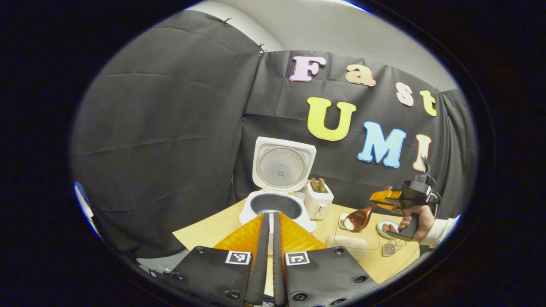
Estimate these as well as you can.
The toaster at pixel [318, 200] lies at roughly 24.3 inches from the camera.
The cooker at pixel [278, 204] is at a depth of 24.0 inches.
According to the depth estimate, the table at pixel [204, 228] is 18.2 inches from the camera.
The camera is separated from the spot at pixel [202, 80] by 26.3 inches.
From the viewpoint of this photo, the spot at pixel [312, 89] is 35.5 inches away.
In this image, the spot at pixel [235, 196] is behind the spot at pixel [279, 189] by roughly 23.4 inches.
